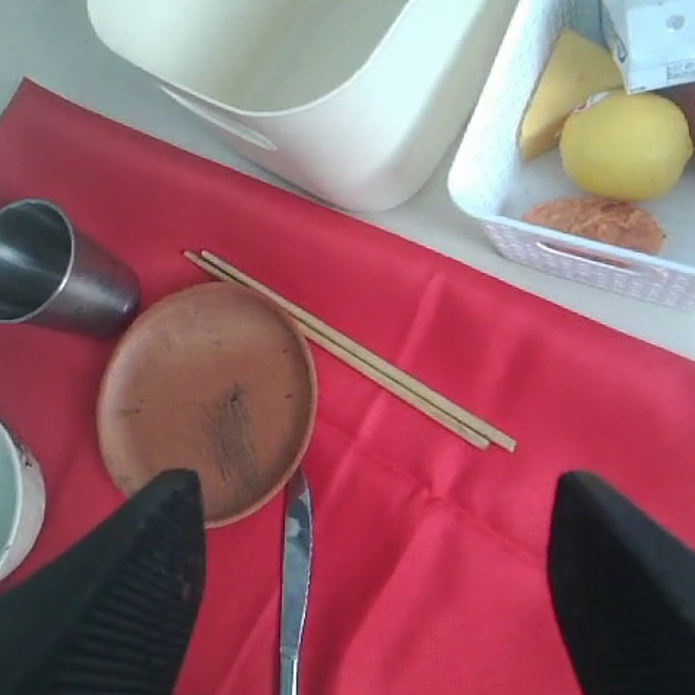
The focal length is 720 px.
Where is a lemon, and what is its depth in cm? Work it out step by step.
Position in the image: (625, 145)
Edges: (626, 94), (626, 199)
Apparent size = 199 - 94 = 105 px
Physical size ~ 5.3 cm
Distance from the camera = focal length * physical size / apparent size = 720 * 5.3 / 105 = 36.3 cm
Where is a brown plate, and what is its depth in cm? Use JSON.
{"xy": [209, 390], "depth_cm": 44.8}
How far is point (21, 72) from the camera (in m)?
0.593
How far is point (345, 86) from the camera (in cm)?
31.1
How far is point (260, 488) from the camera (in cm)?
42.0
